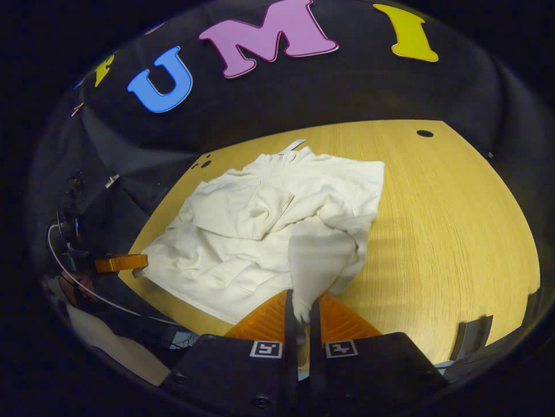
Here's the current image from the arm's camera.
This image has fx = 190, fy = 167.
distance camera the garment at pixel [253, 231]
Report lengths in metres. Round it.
roughly 0.35 metres
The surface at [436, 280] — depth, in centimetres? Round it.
roughly 17 centimetres
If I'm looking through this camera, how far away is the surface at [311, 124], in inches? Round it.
roughly 24 inches
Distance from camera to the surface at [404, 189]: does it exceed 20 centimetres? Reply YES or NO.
YES
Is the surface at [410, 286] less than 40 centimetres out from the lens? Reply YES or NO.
YES
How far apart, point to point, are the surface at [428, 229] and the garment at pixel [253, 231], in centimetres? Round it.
roughly 31 centimetres
